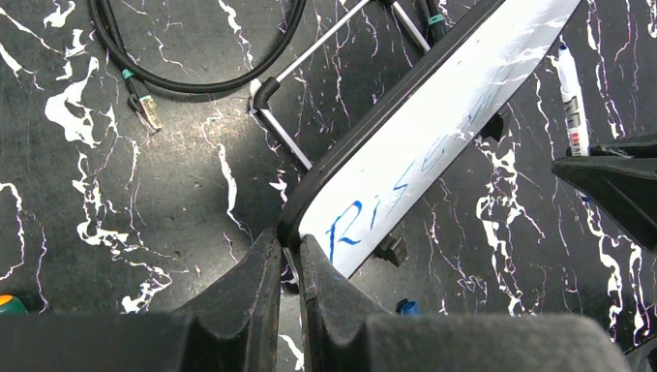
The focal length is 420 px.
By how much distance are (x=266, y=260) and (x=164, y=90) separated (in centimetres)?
21.4

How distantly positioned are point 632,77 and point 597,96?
0.061 meters

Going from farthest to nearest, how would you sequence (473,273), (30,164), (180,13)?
(473,273)
(180,13)
(30,164)

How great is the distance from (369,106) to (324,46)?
0.195 feet

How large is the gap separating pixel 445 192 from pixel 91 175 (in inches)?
11.14

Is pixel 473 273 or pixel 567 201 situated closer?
pixel 473 273

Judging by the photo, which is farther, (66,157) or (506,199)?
(506,199)

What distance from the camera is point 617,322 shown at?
18.61 inches

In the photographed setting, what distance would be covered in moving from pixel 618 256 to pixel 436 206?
248mm

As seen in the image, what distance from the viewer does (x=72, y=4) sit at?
25.6 centimetres

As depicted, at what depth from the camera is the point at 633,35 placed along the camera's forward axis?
48.3cm

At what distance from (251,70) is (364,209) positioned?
0.165 m

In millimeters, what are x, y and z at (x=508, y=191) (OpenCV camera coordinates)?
(169, 5, 408)

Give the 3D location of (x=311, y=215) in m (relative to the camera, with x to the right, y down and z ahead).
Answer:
(-0.006, 0.009, 0.131)

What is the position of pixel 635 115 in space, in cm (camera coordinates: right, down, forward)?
(33.7, -7.7, 48.5)

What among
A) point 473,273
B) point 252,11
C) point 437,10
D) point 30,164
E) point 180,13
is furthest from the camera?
point 473,273

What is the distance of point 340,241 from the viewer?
0.639 ft

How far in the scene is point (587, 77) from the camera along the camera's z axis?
0.454 meters

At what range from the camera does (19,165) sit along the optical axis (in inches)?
9.60

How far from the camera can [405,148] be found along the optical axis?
17.7 cm

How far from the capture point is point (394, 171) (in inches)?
7.49

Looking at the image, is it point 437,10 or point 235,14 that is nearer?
point 235,14

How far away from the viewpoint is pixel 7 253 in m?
0.241
